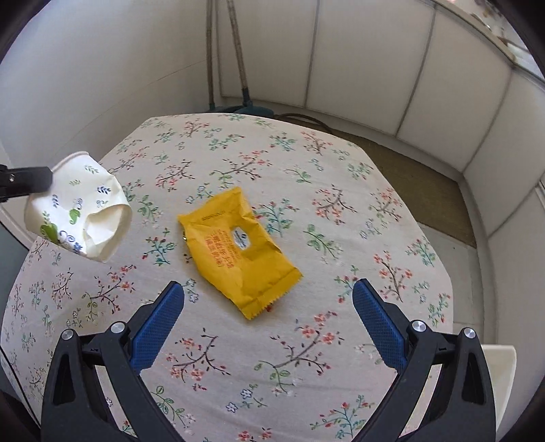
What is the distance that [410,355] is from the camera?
0.049 metres

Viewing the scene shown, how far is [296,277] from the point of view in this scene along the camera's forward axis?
175mm

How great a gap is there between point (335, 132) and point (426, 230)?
55.0cm

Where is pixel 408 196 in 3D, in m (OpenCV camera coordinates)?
(0.512, -0.106, 0.639)

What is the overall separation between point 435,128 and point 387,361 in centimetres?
94.0

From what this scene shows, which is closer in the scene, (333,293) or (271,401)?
(271,401)

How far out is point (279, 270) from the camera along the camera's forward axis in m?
0.180

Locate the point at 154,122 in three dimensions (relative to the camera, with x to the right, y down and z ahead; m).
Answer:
(-0.238, -0.215, 0.353)

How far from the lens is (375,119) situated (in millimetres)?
696

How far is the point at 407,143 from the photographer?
712 mm

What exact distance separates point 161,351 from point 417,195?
85.8cm

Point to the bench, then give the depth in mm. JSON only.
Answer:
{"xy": [307, 163], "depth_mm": 274}

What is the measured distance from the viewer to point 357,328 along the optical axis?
163 millimetres

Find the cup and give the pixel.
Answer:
[78, 207]

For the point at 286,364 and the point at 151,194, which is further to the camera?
the point at 151,194

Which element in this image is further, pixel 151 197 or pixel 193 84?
pixel 193 84

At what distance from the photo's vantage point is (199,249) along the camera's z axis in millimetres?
167

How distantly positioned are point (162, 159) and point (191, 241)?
0.180 meters

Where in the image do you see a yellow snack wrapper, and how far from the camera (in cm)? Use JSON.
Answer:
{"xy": [238, 252], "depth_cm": 18.7}

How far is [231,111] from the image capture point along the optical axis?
0.738 meters
